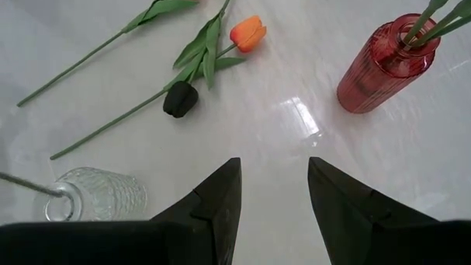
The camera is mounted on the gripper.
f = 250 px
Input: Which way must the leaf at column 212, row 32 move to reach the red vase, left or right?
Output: Right.
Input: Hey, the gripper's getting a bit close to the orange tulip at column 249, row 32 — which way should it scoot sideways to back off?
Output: Right.
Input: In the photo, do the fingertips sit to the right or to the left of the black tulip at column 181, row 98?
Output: Right.
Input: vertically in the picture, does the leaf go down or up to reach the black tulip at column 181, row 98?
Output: Down.
